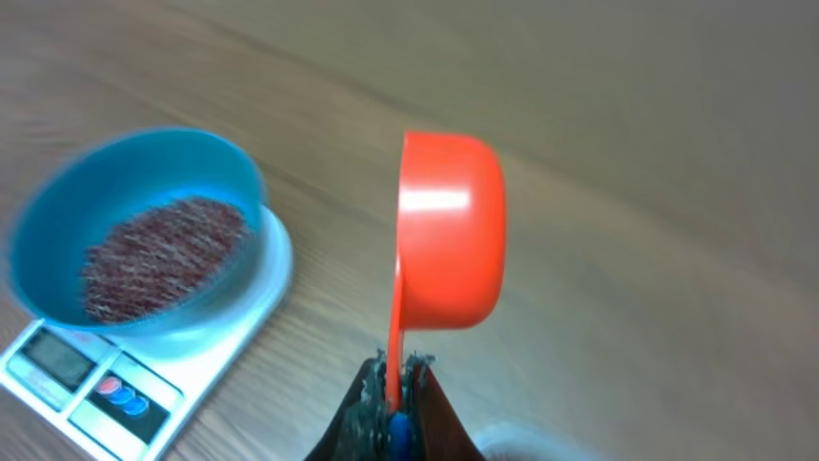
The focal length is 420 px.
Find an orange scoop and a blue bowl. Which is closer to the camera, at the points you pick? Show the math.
Orange scoop: at (451, 249), depth ≈ 10.9 cm
Blue bowl: at (160, 165), depth ≈ 34.9 cm
Depths: 10.9 < 34.9
Closer to the camera: orange scoop
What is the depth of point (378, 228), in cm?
41.1
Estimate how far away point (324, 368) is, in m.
0.336
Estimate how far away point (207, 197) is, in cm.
37.1
